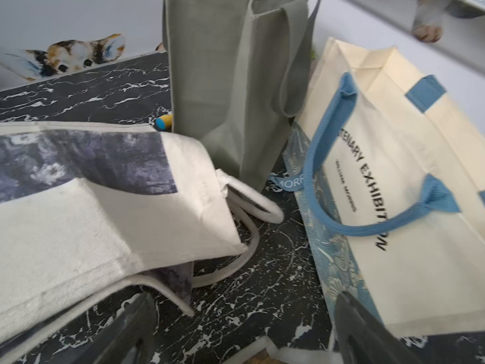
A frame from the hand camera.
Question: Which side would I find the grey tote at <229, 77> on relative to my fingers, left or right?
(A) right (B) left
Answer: B

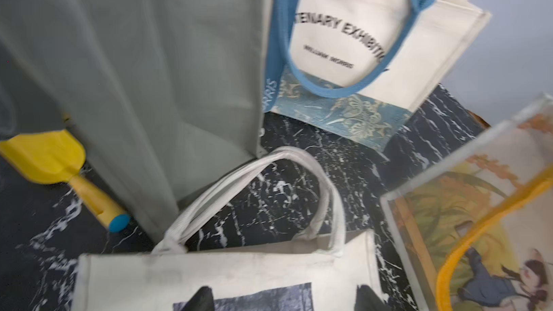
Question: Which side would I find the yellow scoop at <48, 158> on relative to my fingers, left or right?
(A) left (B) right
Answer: A

